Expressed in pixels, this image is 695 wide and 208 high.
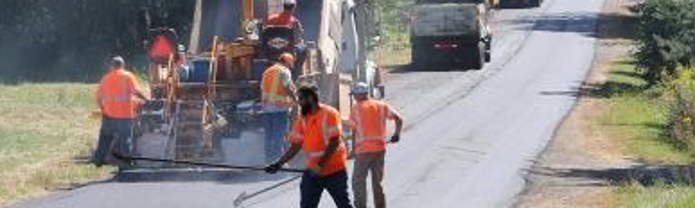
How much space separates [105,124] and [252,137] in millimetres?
2006

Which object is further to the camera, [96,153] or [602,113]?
[602,113]

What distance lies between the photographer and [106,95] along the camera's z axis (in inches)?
908

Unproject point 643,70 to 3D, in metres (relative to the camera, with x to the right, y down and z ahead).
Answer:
(8.02, -0.90, 46.83)

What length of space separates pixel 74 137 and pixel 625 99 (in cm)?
1669

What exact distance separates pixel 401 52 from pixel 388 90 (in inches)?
638

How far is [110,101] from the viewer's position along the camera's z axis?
2303 centimetres

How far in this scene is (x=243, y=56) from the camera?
80.2ft

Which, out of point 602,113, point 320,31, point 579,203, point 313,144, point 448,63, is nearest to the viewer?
point 313,144

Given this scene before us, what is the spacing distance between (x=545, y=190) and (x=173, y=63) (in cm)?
550

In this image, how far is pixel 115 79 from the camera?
23.0 m

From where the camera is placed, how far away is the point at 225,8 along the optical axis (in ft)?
89.0

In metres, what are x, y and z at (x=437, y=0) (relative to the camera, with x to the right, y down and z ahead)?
(2.72, -3.13, 52.21)

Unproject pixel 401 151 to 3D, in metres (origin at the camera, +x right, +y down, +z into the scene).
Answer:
(0.85, 0.75, 27.28)

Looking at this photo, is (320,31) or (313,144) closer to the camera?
(313,144)

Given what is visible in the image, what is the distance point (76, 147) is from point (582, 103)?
16013 mm

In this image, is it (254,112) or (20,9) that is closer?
(254,112)

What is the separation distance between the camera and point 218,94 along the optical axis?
2397cm

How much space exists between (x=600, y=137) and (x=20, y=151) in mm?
11090

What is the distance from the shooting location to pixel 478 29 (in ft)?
165

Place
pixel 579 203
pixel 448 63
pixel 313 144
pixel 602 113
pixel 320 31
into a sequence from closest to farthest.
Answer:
pixel 313 144, pixel 579 203, pixel 320 31, pixel 602 113, pixel 448 63

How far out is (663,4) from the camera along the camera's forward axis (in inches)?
1785

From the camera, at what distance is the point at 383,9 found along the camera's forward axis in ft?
202
